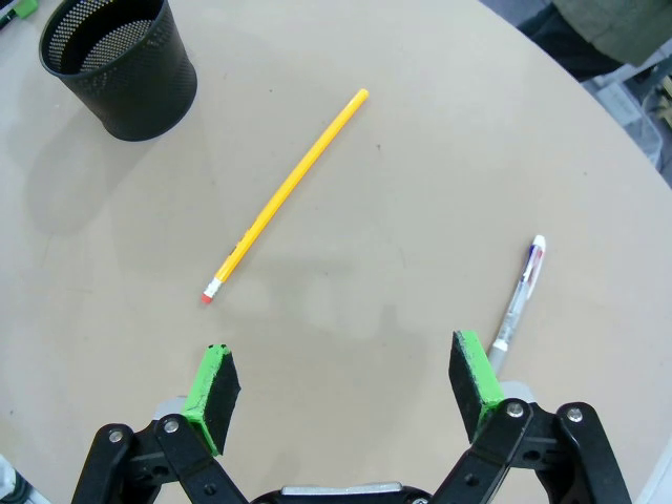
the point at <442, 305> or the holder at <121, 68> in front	the holder at <121, 68>
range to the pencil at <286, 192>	0.24 m
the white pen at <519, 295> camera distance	0.26 m
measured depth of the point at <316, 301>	0.25 m
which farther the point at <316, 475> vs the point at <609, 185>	the point at <609, 185>
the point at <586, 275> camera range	0.28 m
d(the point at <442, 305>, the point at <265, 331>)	0.12 m
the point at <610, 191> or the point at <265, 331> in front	the point at <265, 331>
